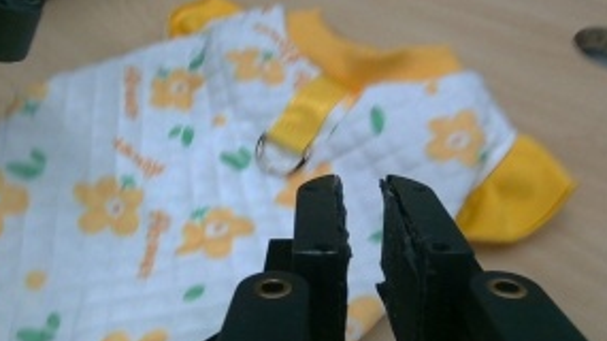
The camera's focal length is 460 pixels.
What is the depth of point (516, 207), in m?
0.197
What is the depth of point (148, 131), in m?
0.212
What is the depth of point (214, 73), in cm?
23.4
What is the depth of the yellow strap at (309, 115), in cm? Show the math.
Actual size ≈ 1.9 cm
Edge pixels: (290, 102), (322, 124)
Apparent size = √((322 - 290)² + (124 - 102)²) = 39 px
Depth = focal length · actual size / apparent size = 460 · 1.9 / 39 = 22.4 cm
